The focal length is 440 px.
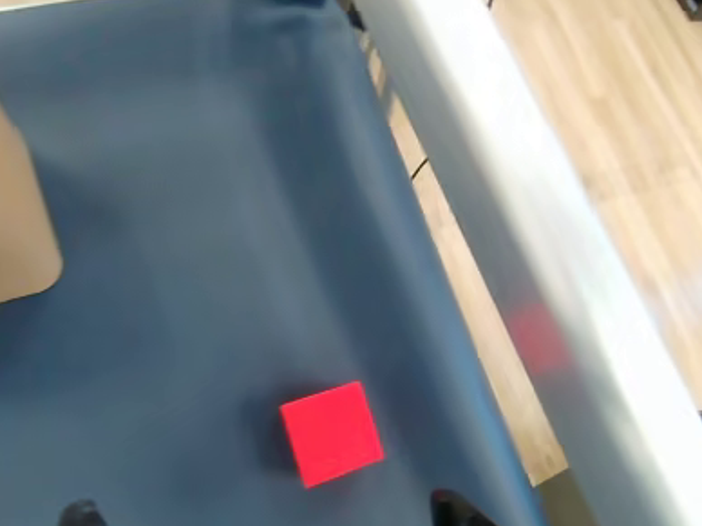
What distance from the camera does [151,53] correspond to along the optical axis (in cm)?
22.5

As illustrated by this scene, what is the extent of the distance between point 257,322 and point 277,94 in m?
0.116

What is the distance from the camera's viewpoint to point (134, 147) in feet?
0.693

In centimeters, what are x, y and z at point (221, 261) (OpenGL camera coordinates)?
(-6.0, 0.0, -20.8)

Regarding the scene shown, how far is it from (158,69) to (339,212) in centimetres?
10.7

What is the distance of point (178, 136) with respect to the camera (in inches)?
8.59

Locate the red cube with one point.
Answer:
(333,432)

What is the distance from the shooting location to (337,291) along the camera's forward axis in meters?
0.217

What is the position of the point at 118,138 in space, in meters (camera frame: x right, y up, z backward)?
(-0.105, 0.055, -0.210)

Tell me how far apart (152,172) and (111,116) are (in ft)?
0.100

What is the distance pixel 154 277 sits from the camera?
0.647 feet

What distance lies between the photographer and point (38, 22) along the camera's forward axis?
21.1cm

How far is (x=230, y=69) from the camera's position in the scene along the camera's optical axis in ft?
0.770

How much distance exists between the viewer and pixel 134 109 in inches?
8.50

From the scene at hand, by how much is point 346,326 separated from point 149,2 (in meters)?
0.180
